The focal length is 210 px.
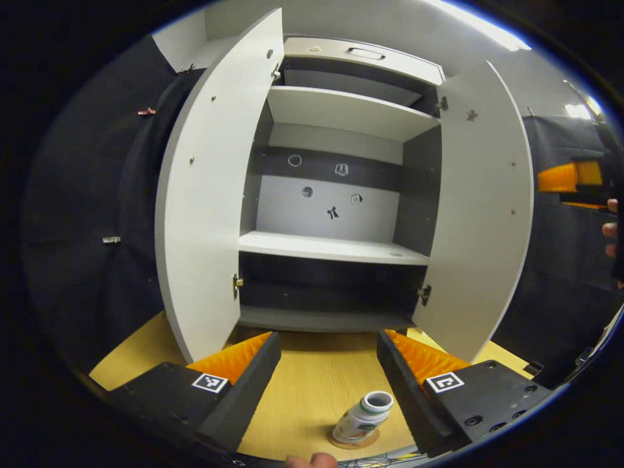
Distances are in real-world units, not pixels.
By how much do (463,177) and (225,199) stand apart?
0.485 metres

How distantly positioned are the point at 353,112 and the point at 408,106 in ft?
1.017

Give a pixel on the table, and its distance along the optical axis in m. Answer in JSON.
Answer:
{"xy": [316, 383], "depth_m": 0.375}

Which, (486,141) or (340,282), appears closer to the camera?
(486,141)

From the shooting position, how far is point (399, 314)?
523 millimetres

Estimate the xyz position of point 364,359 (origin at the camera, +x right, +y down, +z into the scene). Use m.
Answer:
(0.140, 0.401, 0.474)

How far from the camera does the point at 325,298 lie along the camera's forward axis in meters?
0.612

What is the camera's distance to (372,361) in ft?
1.529

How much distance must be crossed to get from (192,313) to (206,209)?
0.162 meters

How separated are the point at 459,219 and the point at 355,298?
417 mm

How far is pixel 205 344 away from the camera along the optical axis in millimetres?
258

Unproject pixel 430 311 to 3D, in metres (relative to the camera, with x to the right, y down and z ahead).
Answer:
(0.284, 0.213, 0.412)

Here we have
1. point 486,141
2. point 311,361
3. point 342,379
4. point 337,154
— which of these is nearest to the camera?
point 486,141

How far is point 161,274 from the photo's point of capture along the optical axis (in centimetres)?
17.8

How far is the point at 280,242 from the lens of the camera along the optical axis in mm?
512

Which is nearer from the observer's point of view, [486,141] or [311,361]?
[486,141]

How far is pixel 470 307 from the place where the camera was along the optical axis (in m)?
0.293

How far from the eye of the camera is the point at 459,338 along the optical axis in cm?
29.2

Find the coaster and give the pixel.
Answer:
[355, 441]
